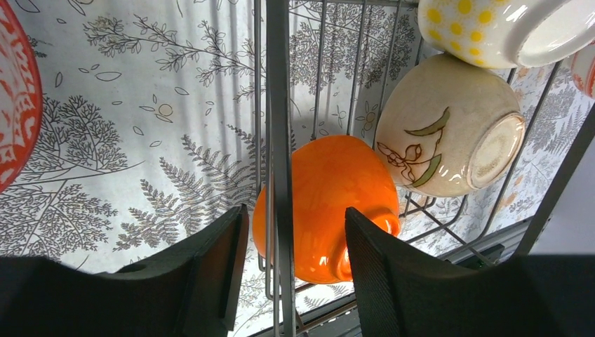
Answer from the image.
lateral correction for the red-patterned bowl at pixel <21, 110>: left: 9.5cm
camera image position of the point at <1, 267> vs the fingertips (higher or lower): lower
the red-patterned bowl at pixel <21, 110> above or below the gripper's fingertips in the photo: above
